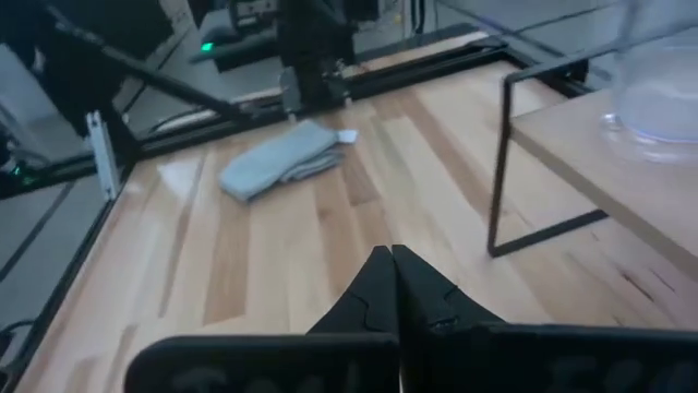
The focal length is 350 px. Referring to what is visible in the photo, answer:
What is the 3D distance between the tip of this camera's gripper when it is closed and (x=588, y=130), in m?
0.19

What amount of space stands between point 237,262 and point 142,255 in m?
0.14

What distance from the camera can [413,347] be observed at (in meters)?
0.08

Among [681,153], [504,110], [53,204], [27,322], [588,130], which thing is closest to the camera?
[681,153]

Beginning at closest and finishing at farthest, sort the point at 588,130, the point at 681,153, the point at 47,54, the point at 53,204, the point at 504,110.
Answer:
the point at 681,153
the point at 588,130
the point at 504,110
the point at 47,54
the point at 53,204

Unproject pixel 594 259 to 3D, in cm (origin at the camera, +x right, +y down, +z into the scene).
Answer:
(22.3, 5.5, 31.9)

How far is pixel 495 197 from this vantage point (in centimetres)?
30.2

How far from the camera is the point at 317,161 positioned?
52.4 centimetres

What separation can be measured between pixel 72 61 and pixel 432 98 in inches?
22.97

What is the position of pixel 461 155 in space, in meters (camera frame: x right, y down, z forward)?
(0.152, -0.058, 0.475)

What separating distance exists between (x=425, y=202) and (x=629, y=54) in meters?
0.23

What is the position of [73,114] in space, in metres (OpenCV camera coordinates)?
(-0.469, -0.144, 0.596)

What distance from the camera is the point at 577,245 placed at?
0.33 metres

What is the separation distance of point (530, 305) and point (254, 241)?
302mm

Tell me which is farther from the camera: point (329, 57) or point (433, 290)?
point (329, 57)

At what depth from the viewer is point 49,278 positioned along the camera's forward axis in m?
0.46

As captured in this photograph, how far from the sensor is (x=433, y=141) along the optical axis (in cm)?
51.4

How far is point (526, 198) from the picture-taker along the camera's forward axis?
39.2 centimetres

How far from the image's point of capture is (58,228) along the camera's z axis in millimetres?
545

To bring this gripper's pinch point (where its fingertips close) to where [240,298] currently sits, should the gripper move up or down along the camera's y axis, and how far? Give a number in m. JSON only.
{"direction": "down", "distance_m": 0.086}

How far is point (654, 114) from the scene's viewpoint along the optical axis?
0.20 metres

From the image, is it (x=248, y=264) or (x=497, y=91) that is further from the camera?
(x=497, y=91)

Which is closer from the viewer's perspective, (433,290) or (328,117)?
(433,290)

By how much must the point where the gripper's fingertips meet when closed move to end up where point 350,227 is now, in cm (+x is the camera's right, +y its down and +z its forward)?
(-0.9, 1.5, 30.5)

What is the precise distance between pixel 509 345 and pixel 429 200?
1.282ft

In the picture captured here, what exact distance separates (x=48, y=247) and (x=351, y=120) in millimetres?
499

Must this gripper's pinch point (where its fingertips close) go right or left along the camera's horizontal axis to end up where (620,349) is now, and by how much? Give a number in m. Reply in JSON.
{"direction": "right", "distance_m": 0.016}
